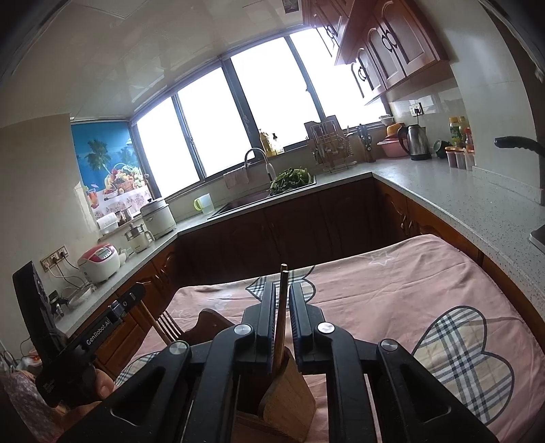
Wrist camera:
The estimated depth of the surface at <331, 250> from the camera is 1.4 meters.
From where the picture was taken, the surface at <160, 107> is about 1.8 meters away.
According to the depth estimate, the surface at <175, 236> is 1.5 meters from the camera.
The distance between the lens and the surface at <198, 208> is 1.7 meters.
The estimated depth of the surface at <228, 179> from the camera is 1.8 meters.
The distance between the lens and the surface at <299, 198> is 1.3 meters.
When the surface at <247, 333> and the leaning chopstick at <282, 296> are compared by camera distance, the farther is the leaning chopstick at <282, 296>.
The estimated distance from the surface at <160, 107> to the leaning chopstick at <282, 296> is 2.6 meters.
